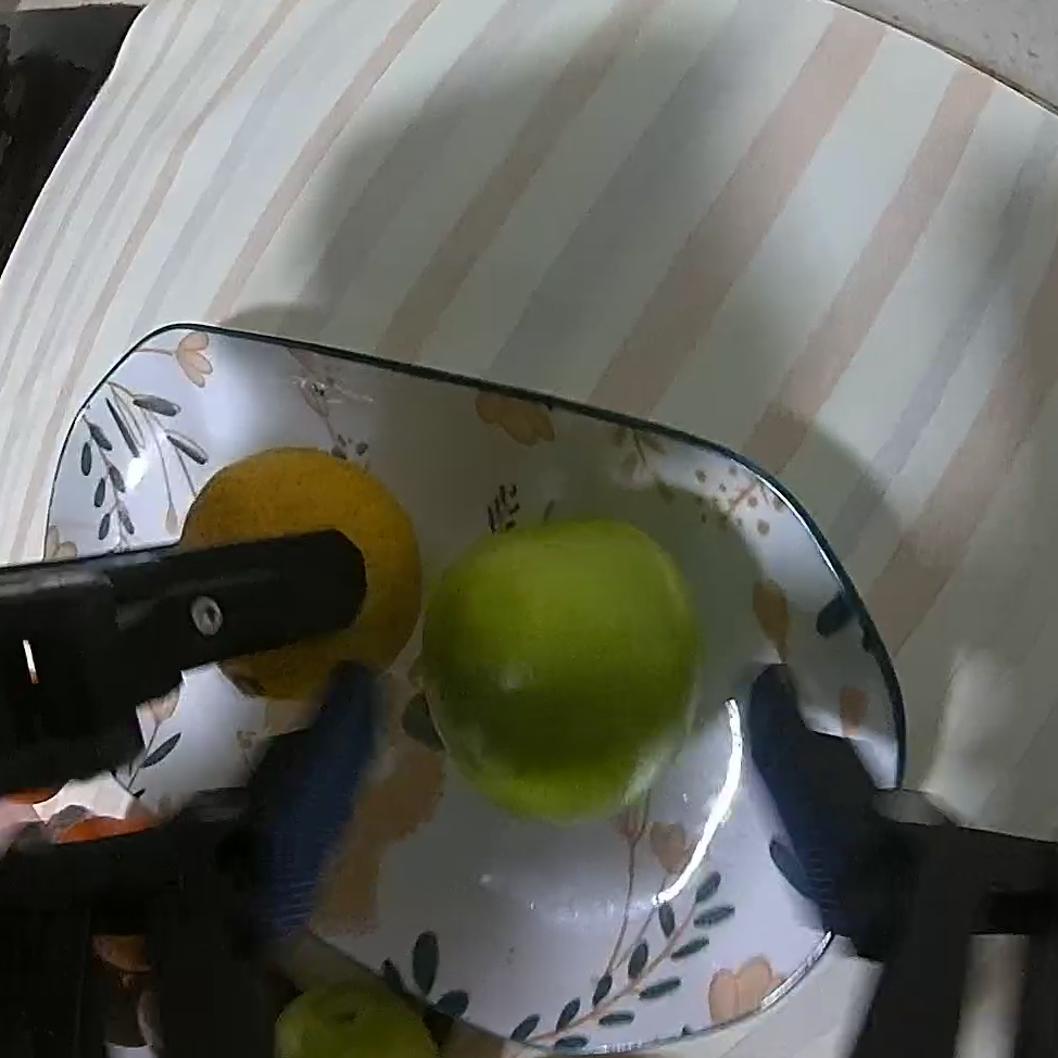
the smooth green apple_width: 4.8 cm
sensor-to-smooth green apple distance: 10.3 cm
